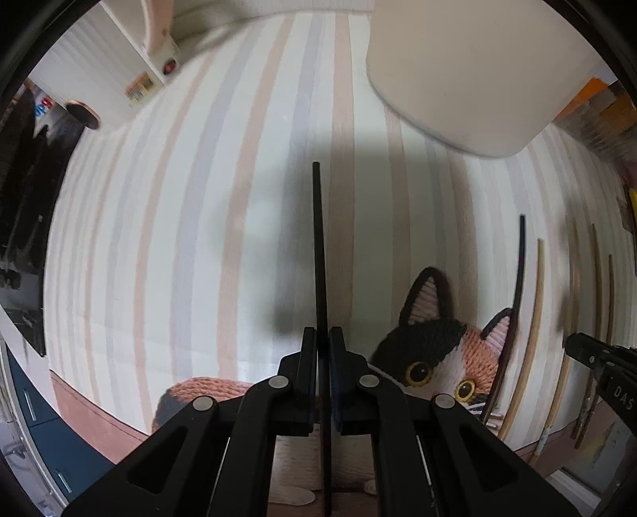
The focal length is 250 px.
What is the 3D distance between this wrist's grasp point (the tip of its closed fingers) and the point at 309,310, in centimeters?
1.5

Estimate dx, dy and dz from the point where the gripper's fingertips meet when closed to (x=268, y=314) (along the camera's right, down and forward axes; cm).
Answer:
(-3.0, -0.9, 0.6)

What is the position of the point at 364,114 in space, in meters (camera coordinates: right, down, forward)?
(0.030, -0.111, 0.147)

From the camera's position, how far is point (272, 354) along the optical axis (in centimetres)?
13.4

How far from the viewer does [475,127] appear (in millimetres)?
129

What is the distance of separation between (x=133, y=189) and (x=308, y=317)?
179mm

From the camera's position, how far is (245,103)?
15.4 centimetres

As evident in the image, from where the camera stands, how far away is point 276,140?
0.15 meters

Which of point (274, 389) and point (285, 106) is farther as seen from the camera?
point (285, 106)

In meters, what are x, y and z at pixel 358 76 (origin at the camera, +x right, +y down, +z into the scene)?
(0.030, -0.158, 0.152)

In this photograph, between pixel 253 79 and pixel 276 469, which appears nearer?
pixel 276 469

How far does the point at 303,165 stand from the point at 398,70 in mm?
114

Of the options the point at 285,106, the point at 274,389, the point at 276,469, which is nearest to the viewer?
the point at 274,389

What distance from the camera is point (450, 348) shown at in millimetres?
128

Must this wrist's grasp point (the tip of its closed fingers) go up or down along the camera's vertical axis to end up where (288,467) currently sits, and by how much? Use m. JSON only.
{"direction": "down", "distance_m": 0.098}

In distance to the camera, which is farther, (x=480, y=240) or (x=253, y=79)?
(x=253, y=79)

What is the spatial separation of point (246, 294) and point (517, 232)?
190mm

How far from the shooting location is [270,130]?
0.15 m

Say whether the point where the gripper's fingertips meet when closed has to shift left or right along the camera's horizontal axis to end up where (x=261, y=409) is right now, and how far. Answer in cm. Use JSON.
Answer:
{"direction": "left", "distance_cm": 1.7}

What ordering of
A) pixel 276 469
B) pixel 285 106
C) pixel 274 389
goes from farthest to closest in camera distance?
1. pixel 285 106
2. pixel 276 469
3. pixel 274 389

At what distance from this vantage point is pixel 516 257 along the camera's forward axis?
5.18 inches

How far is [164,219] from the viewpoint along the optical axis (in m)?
0.15

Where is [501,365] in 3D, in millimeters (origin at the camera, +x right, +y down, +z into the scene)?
(123, 65, 124)

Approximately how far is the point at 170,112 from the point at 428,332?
0.901 ft

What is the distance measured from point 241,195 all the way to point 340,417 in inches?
5.30

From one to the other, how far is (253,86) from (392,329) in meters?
0.21

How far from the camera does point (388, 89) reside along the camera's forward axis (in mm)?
136
